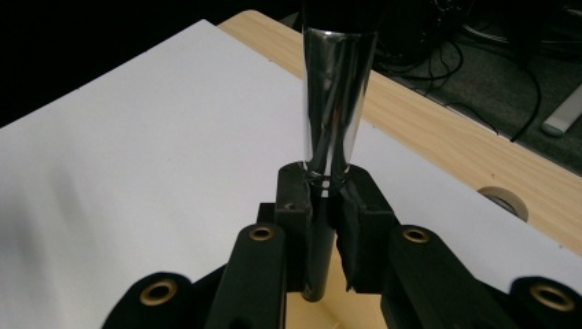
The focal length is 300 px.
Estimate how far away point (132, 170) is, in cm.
36.8
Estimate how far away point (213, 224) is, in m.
0.306
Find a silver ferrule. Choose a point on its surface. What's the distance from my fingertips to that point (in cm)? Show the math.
Where the fingertips would meet: at (314, 182), depth ≈ 11.2 cm
Silver ferrule: at (338, 51), depth ≈ 6.5 cm
Ahead = object depth - fingertip depth = 6.5 - 11.2 = -4.7 cm
Right of the fingertips ≈ 0.2 cm
Down from the fingertips ≈ -3.1 cm
Distance = √(ahead² + right² + down²) = √((-4.7)² + 0.2² + (-3.1)²) = 5.6 cm
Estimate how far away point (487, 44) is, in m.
1.402
